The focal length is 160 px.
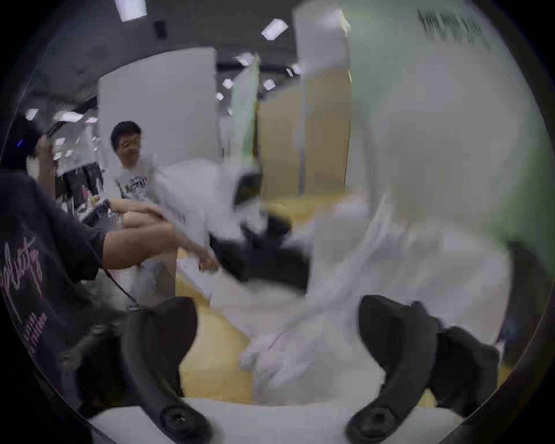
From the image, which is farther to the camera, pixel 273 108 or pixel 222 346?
pixel 273 108

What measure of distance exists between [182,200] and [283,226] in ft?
0.37

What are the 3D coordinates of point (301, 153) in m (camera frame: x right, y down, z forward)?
(0.174, -0.499, 1.123)

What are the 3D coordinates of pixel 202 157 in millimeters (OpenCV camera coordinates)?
(-713, -611, 1369)

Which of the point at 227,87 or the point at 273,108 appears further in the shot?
the point at 227,87

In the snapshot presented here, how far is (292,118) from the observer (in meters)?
1.10

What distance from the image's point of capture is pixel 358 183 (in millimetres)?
733

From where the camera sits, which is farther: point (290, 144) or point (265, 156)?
point (265, 156)

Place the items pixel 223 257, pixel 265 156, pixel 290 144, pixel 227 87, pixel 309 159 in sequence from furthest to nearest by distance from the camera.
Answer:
pixel 227 87 → pixel 265 156 → pixel 290 144 → pixel 309 159 → pixel 223 257

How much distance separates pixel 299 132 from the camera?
108.1 centimetres

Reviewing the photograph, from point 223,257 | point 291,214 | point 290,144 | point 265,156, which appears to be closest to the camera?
point 223,257

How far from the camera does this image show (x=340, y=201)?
667 millimetres

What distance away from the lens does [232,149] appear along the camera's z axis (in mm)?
2721

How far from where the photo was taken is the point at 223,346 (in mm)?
193

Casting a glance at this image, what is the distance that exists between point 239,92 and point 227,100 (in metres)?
3.15

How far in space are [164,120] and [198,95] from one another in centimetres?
37.6

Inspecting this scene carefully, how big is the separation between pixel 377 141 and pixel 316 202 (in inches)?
15.43

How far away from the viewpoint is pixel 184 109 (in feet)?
3.51

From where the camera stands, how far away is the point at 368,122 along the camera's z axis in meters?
0.57

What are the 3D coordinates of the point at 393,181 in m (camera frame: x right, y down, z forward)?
(0.481, -0.171, 0.558)

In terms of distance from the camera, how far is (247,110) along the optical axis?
1.91 m

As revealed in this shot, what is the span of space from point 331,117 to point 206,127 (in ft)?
3.64

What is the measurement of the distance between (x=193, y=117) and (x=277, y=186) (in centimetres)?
106.3
